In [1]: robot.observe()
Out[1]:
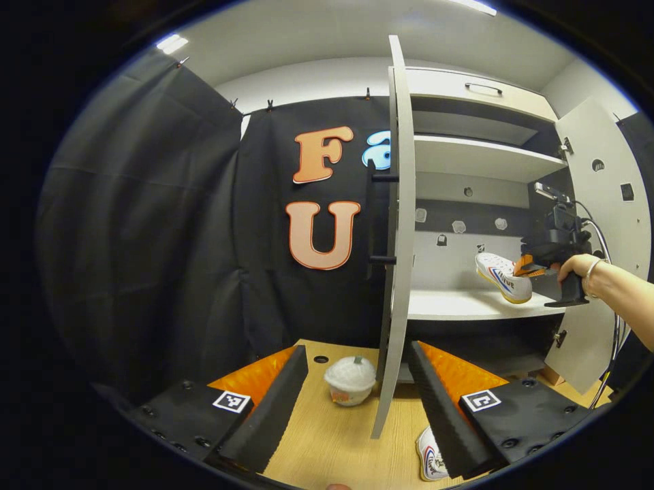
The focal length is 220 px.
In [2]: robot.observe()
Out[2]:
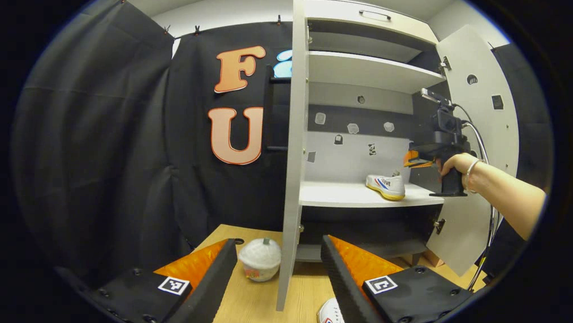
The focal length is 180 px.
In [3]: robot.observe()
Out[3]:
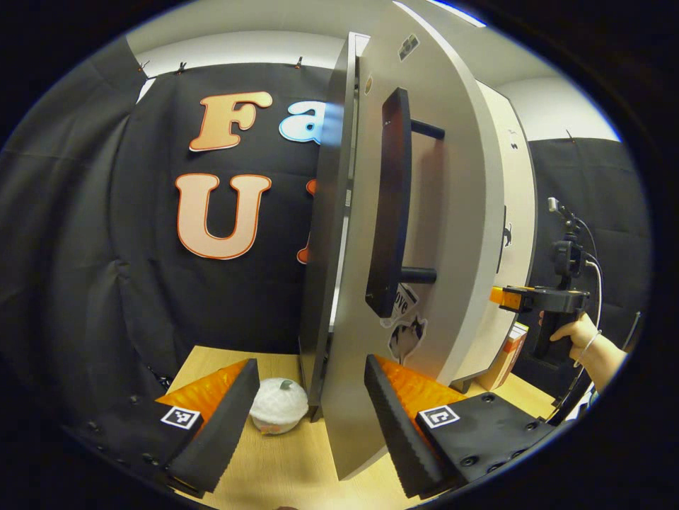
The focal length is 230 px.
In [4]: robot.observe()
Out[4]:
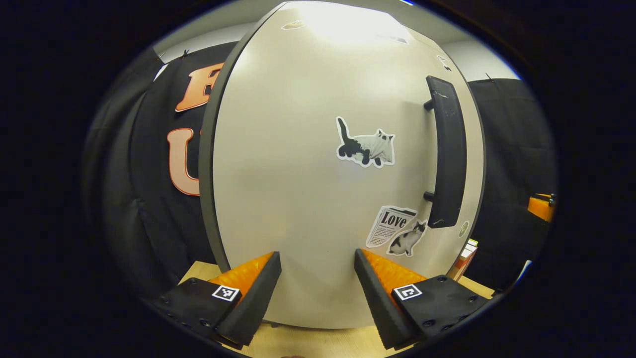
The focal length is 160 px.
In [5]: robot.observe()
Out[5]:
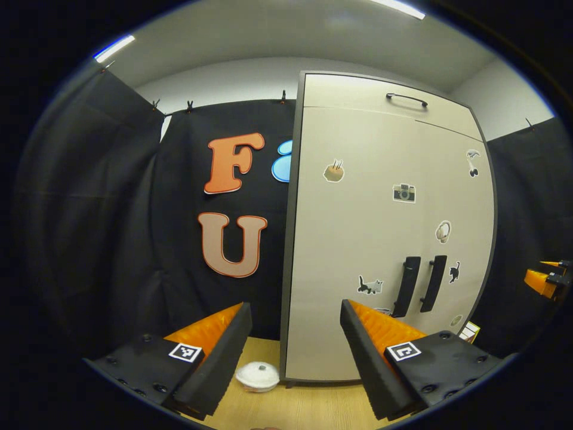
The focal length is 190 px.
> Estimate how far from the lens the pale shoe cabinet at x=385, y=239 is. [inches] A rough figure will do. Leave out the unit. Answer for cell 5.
13
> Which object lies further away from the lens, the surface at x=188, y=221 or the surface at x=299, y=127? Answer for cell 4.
surface at x=188, y=221
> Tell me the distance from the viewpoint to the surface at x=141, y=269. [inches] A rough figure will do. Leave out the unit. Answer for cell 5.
26
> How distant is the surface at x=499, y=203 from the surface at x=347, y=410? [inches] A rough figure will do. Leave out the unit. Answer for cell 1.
35
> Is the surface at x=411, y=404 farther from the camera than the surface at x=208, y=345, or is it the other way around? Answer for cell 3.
surface at x=208, y=345
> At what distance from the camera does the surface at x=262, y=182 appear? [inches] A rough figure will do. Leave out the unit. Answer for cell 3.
26
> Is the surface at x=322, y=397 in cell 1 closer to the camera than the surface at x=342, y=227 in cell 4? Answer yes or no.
No.
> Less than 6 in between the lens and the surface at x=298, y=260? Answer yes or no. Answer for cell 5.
No.
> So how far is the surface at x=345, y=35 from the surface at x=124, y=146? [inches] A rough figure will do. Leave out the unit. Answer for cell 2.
43
